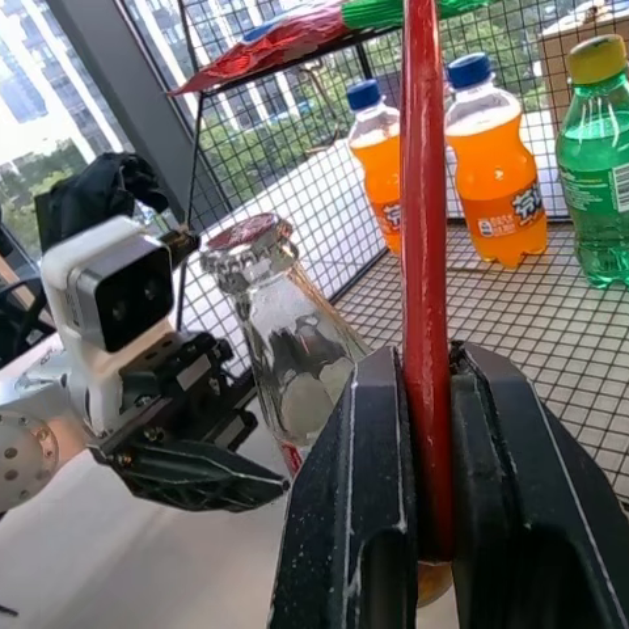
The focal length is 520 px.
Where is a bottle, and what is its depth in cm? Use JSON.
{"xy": [609, 143], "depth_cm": 28.7}
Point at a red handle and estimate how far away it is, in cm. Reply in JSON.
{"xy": [423, 153], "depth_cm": 7.9}
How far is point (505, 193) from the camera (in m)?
0.366
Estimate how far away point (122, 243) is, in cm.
22.1
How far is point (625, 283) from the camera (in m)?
0.341
